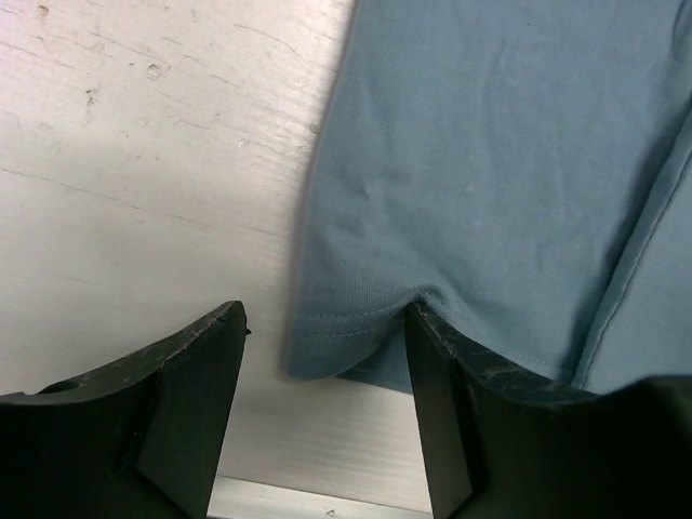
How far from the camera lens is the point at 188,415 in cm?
9.6

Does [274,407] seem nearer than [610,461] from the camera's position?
No

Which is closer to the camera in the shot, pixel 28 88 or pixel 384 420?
pixel 28 88

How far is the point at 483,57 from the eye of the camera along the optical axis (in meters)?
0.149

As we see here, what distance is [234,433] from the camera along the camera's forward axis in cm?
15.7

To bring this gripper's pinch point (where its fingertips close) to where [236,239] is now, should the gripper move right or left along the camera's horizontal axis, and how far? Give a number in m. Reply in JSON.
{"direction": "left", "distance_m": 0.030}

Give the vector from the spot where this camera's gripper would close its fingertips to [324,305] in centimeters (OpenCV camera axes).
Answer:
(0.1, -0.2, 0.2)

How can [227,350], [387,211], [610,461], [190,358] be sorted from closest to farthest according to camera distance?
[610,461] < [190,358] < [227,350] < [387,211]

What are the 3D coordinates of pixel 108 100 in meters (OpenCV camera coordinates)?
(-0.072, -0.052, 0.132)

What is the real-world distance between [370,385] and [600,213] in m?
0.113

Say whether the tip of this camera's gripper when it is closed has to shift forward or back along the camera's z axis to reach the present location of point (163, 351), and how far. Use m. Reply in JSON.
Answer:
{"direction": "back", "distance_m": 0.052}

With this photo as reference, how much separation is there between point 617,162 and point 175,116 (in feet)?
0.542

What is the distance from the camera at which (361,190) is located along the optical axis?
149 mm

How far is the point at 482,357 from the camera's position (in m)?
0.094

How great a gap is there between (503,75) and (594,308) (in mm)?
98

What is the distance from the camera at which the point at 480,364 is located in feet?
0.291

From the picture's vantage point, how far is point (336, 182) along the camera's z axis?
0.147m

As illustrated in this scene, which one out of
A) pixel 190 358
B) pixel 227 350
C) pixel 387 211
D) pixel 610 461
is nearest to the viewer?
pixel 610 461

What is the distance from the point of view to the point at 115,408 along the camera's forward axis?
0.065m

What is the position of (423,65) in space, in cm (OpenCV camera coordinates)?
(3.0, -6.9, 14.6)

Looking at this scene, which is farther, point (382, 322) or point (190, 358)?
point (382, 322)

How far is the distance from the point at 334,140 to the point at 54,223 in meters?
0.095

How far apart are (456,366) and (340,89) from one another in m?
0.100

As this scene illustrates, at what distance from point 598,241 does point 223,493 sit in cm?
17.6

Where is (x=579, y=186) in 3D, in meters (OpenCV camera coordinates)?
(0.094, -0.030, 0.164)

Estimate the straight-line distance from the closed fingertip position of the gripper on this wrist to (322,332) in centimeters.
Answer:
0.9

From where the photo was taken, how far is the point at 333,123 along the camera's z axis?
0.143 meters
